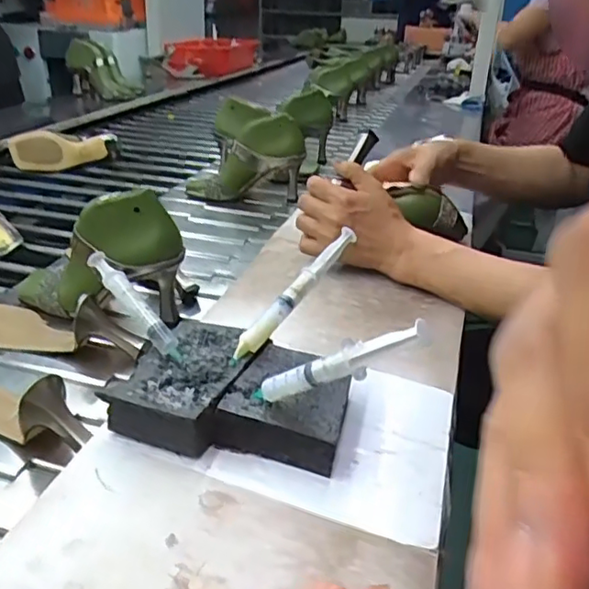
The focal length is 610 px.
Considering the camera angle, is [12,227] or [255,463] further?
[12,227]

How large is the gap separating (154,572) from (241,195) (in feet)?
2.77

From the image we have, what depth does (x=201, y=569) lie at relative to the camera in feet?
1.15

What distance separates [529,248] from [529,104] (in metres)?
0.58

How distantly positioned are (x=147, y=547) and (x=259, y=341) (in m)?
0.18

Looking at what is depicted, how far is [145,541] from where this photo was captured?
36.7 centimetres

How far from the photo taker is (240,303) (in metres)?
0.64

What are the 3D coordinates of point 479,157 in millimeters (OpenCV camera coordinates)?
(258, -191, 854)

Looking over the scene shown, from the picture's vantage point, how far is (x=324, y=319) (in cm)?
60.8

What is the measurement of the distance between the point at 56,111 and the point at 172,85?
45.2cm

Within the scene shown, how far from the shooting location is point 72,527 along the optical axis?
373 millimetres

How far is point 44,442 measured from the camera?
1.658 feet

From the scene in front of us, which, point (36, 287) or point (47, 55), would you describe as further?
point (47, 55)

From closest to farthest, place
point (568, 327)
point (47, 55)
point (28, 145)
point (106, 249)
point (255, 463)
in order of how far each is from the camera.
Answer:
point (568, 327) → point (255, 463) → point (106, 249) → point (28, 145) → point (47, 55)

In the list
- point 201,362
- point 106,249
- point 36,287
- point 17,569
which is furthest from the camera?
point 36,287

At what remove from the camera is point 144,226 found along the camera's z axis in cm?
64.6

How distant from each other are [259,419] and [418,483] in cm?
11.9

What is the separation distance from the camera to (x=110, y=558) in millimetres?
353

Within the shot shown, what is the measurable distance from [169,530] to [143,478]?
0.05 m

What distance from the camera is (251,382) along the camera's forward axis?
1.511 feet

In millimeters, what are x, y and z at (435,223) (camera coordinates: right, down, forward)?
(182, -92, 791)

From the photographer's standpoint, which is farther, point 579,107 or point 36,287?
point 579,107

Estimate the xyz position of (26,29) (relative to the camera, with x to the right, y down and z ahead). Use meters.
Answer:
(-0.948, -0.935, 2.162)
